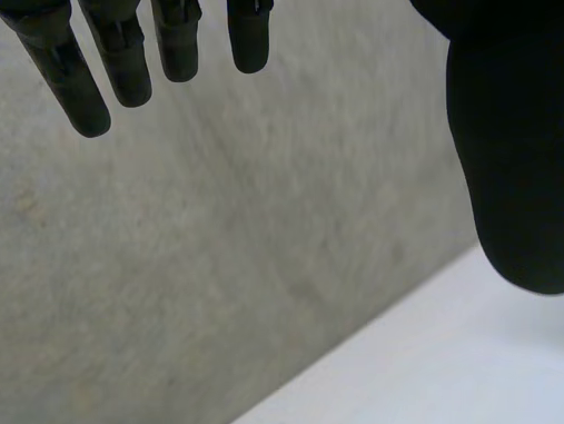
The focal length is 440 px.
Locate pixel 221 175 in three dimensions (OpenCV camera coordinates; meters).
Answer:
(-0.090, -0.054, 0.652)

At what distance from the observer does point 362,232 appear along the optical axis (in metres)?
0.73

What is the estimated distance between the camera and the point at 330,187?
714mm

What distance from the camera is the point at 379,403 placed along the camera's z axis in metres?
0.48

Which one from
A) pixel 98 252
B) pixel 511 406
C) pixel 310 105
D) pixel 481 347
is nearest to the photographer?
pixel 511 406

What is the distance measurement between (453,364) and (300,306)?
0.822ft

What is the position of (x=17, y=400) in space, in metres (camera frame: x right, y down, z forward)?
(-0.337, 0.240, 0.526)

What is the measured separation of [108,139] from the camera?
0.60 m

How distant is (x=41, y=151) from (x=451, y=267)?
26.12 inches

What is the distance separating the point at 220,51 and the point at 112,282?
14.83 inches

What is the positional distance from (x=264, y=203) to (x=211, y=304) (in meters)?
0.17

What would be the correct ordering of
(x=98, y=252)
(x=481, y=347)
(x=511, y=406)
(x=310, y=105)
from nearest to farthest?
(x=511, y=406)
(x=481, y=347)
(x=98, y=252)
(x=310, y=105)

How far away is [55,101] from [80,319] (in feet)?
0.97

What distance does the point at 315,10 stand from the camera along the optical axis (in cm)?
73.8

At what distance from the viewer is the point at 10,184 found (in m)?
0.55

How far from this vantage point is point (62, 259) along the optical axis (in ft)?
1.84

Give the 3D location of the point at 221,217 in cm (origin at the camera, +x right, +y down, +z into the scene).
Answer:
(-8.9, 0.9, 64.5)

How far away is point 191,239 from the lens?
62.6cm

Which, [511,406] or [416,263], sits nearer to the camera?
[511,406]

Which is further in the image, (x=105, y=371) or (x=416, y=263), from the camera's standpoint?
(x=416, y=263)

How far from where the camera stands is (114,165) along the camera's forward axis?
0.60m

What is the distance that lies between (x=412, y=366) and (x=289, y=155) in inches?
13.98

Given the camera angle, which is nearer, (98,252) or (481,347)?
(481,347)
